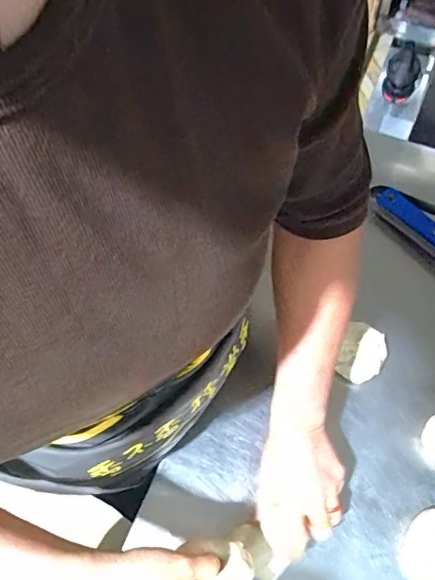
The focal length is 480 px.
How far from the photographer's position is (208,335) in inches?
10.69

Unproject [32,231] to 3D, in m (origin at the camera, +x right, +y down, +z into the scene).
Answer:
(-0.066, -0.019, 0.190)

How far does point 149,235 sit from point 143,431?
0.26 m

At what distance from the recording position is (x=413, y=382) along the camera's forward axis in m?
0.55

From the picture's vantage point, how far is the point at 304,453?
44.5cm

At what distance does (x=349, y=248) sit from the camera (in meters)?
0.40

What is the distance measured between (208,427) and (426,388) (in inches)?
10.50

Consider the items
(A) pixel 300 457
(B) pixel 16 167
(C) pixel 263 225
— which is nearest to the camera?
(B) pixel 16 167

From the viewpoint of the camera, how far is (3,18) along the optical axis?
0.16m

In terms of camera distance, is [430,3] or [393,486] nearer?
[393,486]

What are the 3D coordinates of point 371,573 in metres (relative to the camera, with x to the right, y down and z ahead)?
(0.167, 0.308, 0.456)

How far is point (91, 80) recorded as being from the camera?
178 mm

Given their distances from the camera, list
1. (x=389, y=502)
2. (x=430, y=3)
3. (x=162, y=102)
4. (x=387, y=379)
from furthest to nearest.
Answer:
(x=430, y=3) > (x=387, y=379) > (x=389, y=502) > (x=162, y=102)

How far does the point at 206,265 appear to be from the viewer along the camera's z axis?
24.6cm

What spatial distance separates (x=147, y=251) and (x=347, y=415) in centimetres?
40.1

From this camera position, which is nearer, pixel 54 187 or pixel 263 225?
pixel 54 187

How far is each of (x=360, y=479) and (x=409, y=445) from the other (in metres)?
0.07

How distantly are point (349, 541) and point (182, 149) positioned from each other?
454 mm

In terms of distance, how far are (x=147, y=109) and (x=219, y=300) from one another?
0.10 metres

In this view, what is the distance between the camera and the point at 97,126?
18.6 cm

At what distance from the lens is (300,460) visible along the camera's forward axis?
445 millimetres

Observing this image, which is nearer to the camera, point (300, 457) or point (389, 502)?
point (300, 457)

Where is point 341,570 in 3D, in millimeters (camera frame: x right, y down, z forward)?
(135, 305, 459)
